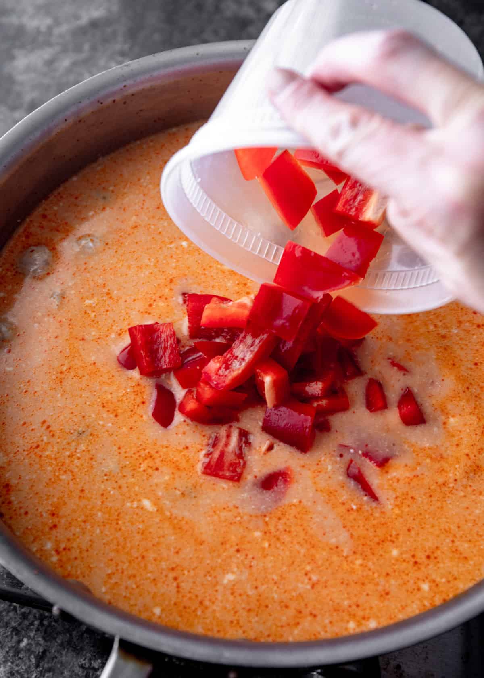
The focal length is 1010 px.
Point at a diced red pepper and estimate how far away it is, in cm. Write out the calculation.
Position in the image: (311, 273)
Opposite edges: (278, 265), (358, 282)
Span in the image = sqrt((358 - 278)^2 + (282 - 265)^2) = 82 px
True span: about 3.0 cm
Distance from the camera = focal length * true span / span in the image = 1010 * 3.0 / 82 = 37.0 cm
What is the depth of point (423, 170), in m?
0.237
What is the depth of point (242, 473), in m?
0.375
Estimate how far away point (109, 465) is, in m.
0.380
